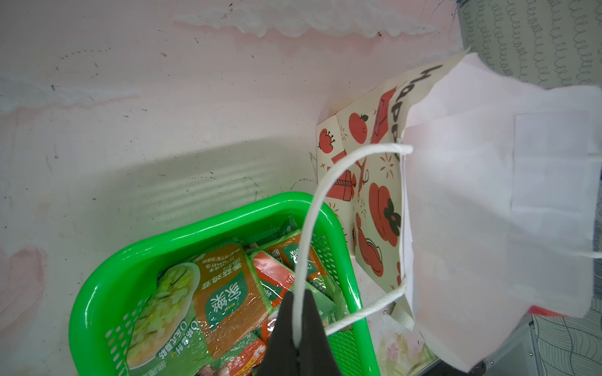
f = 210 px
What's the camera depth reading for the condiment packets @ (225, 292)? Answer in m. No need to be exact. Answer: 0.20 metres
Depth check: which is nearer the camera, the green basket @ (108, 292) or the surface at (112, 91)? Answer: The green basket @ (108, 292)
Camera distance of the surface at (174, 234)? Answer in m. No need to be exact. Answer: 0.20 metres
Which has the larger distance to the camera, the surface at (181, 363) or the surface at (157, 228)? Answer: The surface at (157, 228)
Need the closer of the surface at (132, 300) and the surface at (316, 159) to the camera. Answer: The surface at (132, 300)
Could you estimate how far the surface at (256, 349) is from the camera? Answer in m. No need to be exact. Answer: 0.24 metres
If you measured straight from the condiment packets @ (225, 292) to the green basket @ (108, 292) with a ruler, what would you get? Answer in m. No need to be exact. Answer: 0.10 metres
